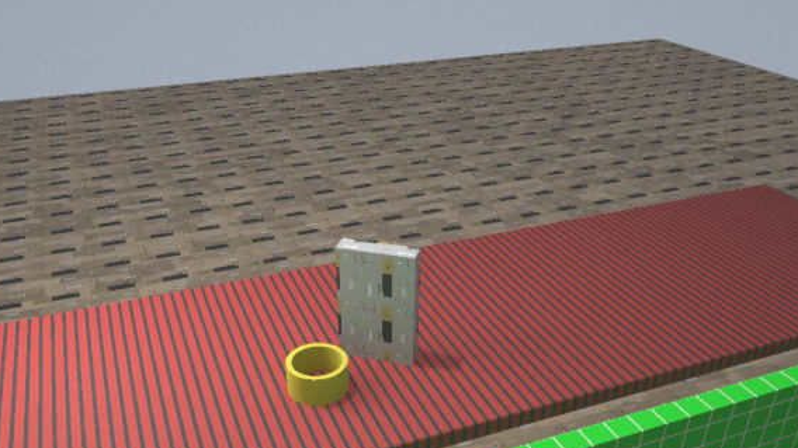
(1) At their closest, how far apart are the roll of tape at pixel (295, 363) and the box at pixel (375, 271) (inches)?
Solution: 1.7 inches
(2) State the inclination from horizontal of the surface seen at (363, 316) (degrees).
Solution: 90°
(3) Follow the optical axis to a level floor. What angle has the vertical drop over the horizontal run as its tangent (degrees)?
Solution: 25°
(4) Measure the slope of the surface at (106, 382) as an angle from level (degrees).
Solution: 0°
